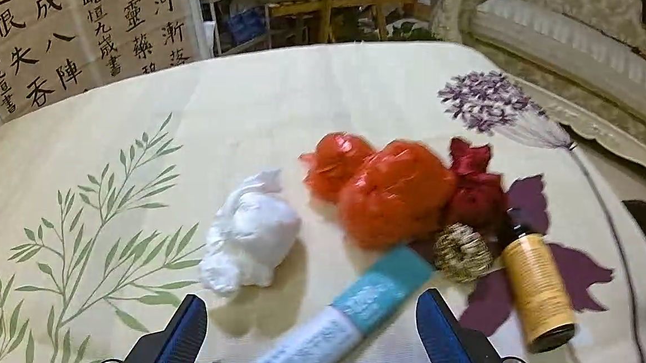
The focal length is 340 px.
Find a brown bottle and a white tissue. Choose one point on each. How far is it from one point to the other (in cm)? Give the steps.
Brown bottle: at (544, 306), depth: about 11.6 cm
White tissue: at (251, 233), depth: about 13.5 cm
Difference across the image: about 12.5 cm
Depth difference = 13.5 - 11.6 = 1.9 cm
Total distance = sqrt(difference across the image^2 + depth difference^2) = sqrt(12.5^2 + 1.9^2) = 12.6 cm
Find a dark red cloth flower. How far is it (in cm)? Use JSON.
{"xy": [478, 200], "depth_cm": 14.9}
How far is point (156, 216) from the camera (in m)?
0.191
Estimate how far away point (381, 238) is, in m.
0.151
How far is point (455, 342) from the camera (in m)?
0.085
